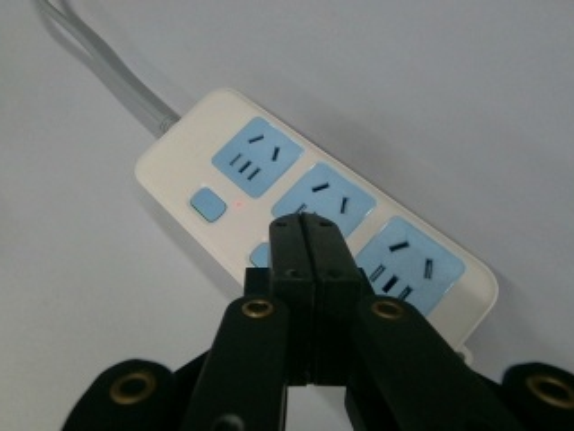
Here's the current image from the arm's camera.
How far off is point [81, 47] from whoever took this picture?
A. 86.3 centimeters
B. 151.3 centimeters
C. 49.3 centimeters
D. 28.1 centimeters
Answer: D
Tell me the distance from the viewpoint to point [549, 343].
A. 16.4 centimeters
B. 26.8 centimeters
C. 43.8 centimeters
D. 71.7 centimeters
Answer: A
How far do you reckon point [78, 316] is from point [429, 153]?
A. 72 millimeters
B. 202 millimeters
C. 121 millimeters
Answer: B
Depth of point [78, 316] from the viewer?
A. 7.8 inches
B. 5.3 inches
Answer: A
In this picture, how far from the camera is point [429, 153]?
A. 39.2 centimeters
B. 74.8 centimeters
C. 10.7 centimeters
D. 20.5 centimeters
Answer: D
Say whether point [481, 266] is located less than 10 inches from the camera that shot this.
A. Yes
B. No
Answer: A
